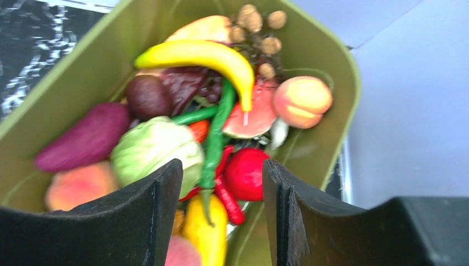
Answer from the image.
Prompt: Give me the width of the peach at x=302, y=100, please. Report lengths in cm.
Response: About 7.0cm

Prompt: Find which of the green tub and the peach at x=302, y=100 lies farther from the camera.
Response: The peach

